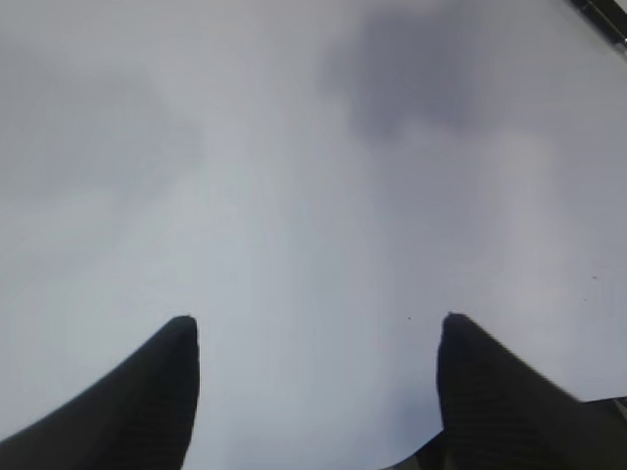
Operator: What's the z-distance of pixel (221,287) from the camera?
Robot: 28.1cm
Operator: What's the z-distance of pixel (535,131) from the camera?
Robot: 27.5cm
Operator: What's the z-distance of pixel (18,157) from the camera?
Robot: 26.4cm
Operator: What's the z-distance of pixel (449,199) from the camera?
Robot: 27.9cm
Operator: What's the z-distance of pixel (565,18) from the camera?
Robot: 26.6cm
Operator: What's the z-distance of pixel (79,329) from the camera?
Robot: 28.1cm
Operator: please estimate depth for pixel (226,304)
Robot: 28.2cm
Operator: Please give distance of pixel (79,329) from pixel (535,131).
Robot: 27.2cm
